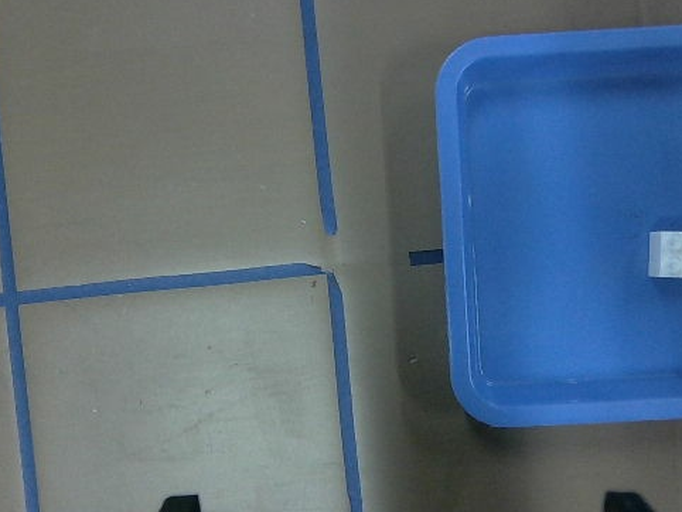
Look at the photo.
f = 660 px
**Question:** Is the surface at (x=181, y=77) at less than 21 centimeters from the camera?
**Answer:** no

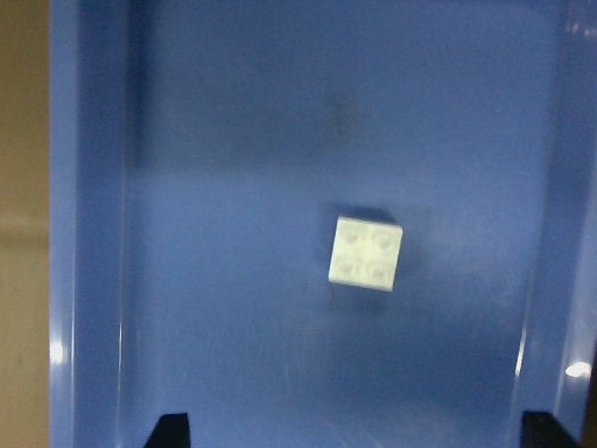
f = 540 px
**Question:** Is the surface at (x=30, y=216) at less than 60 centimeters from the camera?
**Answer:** yes

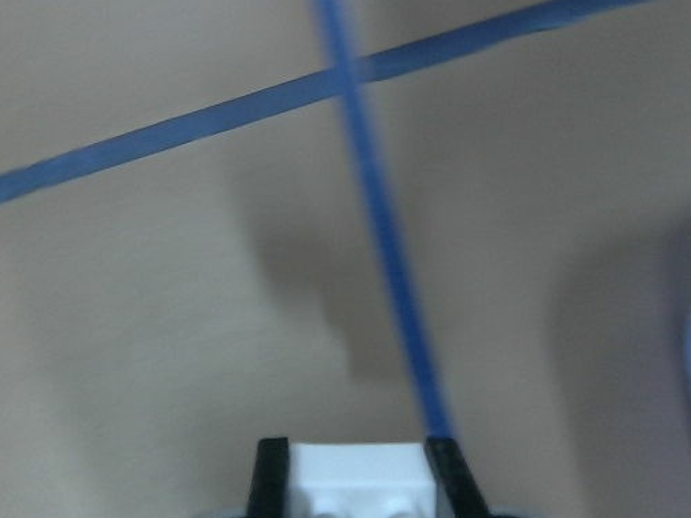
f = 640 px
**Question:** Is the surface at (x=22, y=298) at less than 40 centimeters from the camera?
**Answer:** yes

